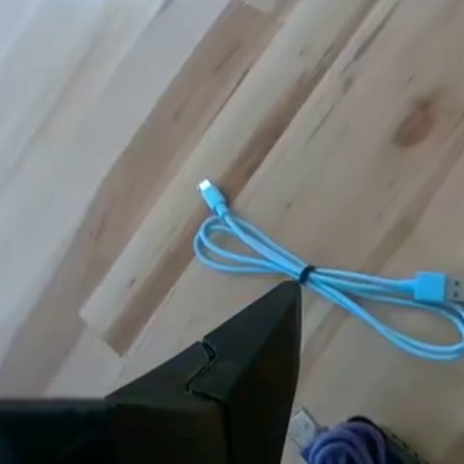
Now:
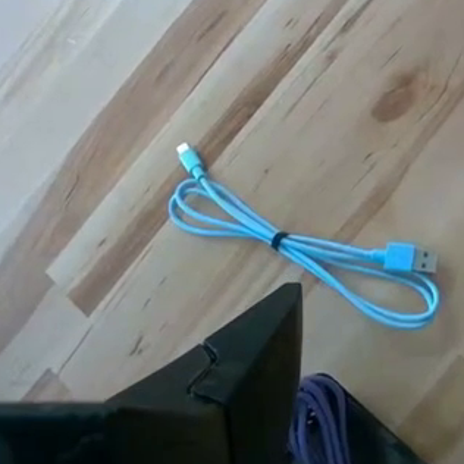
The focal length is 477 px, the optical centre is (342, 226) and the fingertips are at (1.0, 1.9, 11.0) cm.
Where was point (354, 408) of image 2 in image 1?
[392, 449]
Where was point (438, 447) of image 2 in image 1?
out of view
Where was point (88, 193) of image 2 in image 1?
[115, 235]
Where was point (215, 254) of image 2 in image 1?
[243, 291]
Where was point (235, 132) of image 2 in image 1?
[256, 166]
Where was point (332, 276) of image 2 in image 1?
[362, 309]
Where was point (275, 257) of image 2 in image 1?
[303, 292]
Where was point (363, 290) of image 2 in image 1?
[395, 322]
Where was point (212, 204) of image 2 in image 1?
[237, 241]
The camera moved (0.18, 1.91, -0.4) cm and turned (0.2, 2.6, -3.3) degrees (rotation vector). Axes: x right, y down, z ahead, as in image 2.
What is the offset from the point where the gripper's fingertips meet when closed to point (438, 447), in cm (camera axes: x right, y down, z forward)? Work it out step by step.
In image 1: out of view, so can't triangulate
Depth by eye ≈ 25.3 cm
Right of the camera = (x − centre x) × depth ÷ focal length = (438 − 342) × 25.3 ÷ 477 = 5.1 cm
Down from the camera = (y − centre y) × depth ÷ focal length = (447 − 226) × 25.3 ÷ 477 = 11.7 cm
Offset = (right, down, depth) − fingertips = (5.1, 11.7, 25.3) − (1.0, 1.9, 11.0) = (4.1, 9.8, 14.3) cm
Between the fingers? no
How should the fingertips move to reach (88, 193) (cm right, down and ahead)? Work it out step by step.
In image 1: (115, 235)
Lens distortion: small
With the camera's turn undone = (115, 235) rotated by (-0.2, -2.6, 3.3) degrees = (88, 223)
Parallax in y = 223 − 193 = 30 px
Pixels from centre = 223 − 226 = -3 px
Depth = (focal length × move down − pixels from centre × move ahead) ÷ parallax = (477 × 1.91 − (-3) × (-0.4)) ÷ 30 = (911.07 − 1.2) ÷ 30 = 909.87 ÷ 30 = 30.3 cm
Right of the camera = (x − centre x) × depth ÷ focal length = (88 − 342) × 30.3 ÷ 477 = -16.1 cm
Down from the camera = (y − centre y) × depth ÷ focal length = (193 − 226) × 30.3 ÷ 477 = -2.1 cm
Offset = (right, down, depth) − fingertips = (-16.1, -2.1, 30.3) − (1.0, 1.9, 11.0) = (-17.1, -4.0, 19.3) cm
Between the fingers? no
